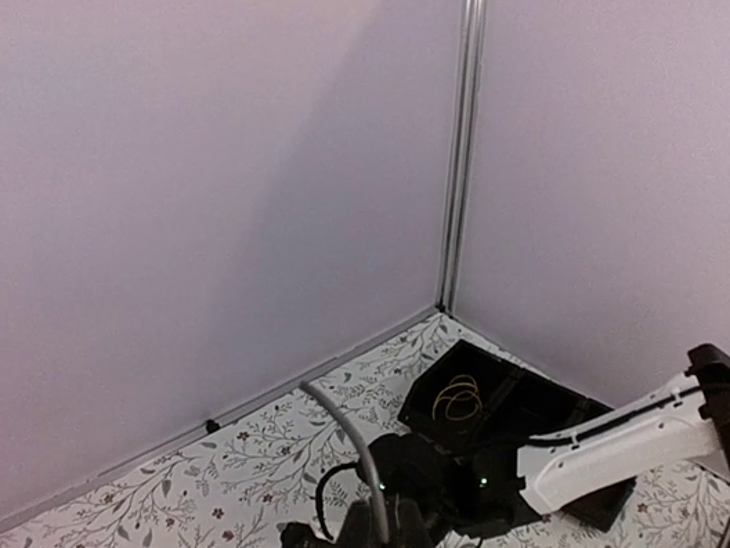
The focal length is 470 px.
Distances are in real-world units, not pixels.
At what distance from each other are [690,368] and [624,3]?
0.54 metres

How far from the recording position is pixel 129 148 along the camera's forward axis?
1.606 ft

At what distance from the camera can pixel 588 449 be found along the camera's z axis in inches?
13.66

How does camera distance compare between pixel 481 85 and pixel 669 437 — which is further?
pixel 481 85

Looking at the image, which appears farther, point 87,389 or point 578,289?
point 578,289

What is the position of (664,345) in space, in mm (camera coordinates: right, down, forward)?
(505, 120, 680)

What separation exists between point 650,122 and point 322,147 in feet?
1.63

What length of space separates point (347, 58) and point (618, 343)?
658mm

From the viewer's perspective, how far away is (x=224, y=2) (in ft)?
1.59

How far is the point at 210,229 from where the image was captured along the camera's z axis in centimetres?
60.9

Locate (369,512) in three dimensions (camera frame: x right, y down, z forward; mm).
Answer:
(1, 47, 84)

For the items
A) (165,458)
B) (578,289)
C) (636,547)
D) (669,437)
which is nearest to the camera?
(669,437)

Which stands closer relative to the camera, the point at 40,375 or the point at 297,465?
the point at 40,375

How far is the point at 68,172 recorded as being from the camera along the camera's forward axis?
450 millimetres

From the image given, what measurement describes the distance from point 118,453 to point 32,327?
26.3cm

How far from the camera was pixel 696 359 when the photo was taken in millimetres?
337

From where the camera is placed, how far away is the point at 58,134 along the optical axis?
0.42 meters

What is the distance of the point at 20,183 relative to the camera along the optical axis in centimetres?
41.5

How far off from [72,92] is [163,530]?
560 mm

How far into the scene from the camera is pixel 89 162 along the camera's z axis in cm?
46.2

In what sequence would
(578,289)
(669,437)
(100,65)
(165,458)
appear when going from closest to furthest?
1. (669,437)
2. (100,65)
3. (165,458)
4. (578,289)

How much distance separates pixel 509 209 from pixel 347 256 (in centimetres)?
31.8

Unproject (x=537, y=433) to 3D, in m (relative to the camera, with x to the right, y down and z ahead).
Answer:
(0.267, 0.249, 0.672)
